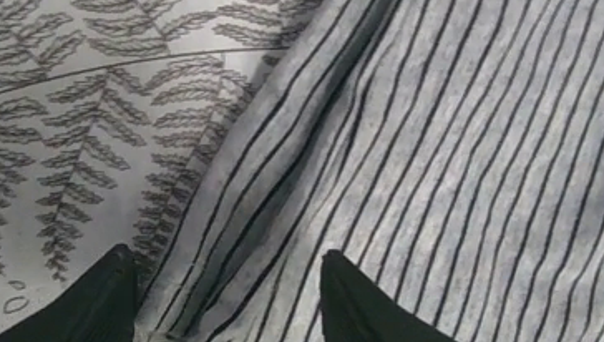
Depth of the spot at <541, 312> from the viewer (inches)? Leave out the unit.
7.3
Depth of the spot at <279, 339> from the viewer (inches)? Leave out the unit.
6.5
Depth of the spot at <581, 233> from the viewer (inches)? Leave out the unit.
7.3
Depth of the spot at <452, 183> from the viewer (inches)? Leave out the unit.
6.8
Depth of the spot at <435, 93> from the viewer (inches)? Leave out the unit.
6.5
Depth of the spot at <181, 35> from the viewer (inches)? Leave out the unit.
5.7
